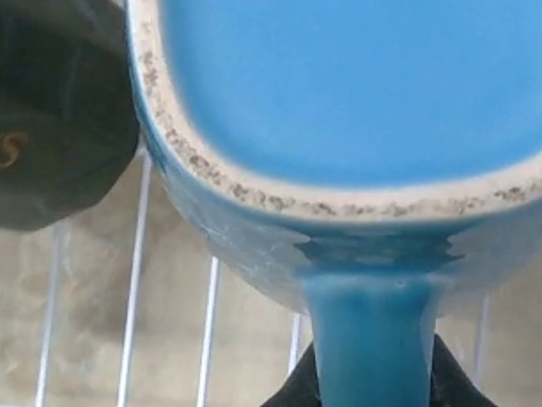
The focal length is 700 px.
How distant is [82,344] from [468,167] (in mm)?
223

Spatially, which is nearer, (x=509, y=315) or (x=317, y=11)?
(x=317, y=11)

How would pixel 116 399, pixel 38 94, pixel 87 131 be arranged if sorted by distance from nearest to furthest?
pixel 38 94 < pixel 87 131 < pixel 116 399

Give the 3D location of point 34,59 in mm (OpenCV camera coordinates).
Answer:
(-54, -33, 176)

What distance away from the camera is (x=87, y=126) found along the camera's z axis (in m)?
0.199

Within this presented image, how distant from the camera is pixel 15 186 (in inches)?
7.46

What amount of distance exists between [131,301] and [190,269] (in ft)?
0.082

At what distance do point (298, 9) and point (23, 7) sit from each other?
0.348 feet

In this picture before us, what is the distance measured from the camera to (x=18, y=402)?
0.911 ft

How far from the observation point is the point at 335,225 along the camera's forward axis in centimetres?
7.8

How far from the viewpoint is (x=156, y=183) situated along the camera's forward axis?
26.9 centimetres

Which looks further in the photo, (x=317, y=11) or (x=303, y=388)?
(x=303, y=388)

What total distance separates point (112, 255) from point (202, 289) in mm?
38

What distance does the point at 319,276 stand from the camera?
88mm

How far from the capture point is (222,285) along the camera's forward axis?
0.847ft

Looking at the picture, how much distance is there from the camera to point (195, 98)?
0.084m

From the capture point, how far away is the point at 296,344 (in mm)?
248

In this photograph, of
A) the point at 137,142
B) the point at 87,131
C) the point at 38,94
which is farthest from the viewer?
the point at 137,142

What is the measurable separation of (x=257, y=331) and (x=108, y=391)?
62 millimetres

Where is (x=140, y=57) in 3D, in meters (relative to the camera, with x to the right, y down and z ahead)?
(-0.014, -0.016, 0.085)

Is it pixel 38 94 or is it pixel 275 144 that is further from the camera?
pixel 38 94

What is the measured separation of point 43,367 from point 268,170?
221 mm

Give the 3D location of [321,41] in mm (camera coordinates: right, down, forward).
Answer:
(6, -19, 84)
